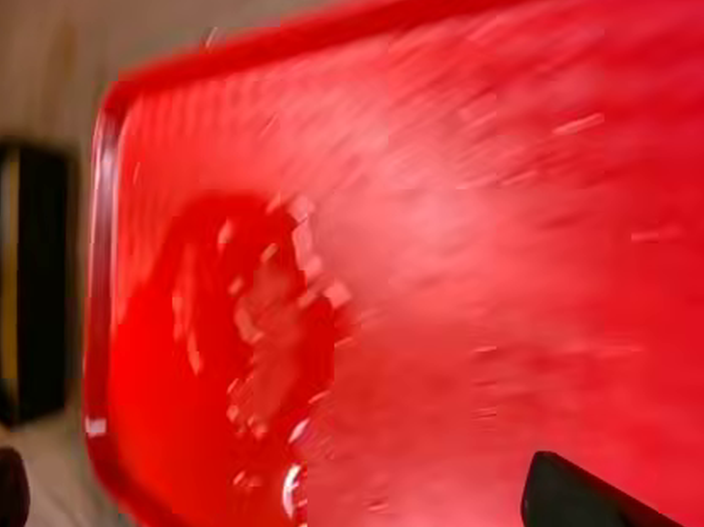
1. What forward advance puts the fingertips level with the tray at column 551, row 227, in millimeters? Roughly is fine. Number only.
102
2. is it lined up with the tray at column 551, row 227 within 50 mm or not
(yes/no)
No
